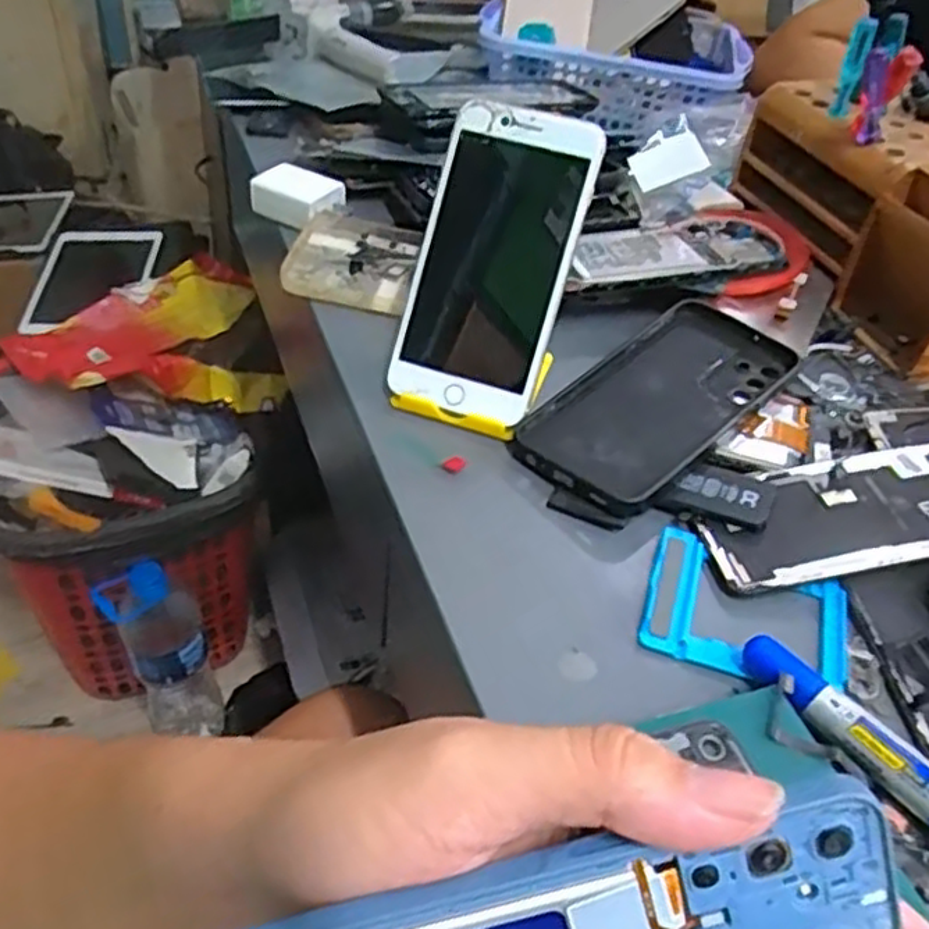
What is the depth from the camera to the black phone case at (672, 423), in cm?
45.0
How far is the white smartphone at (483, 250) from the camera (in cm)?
43.3
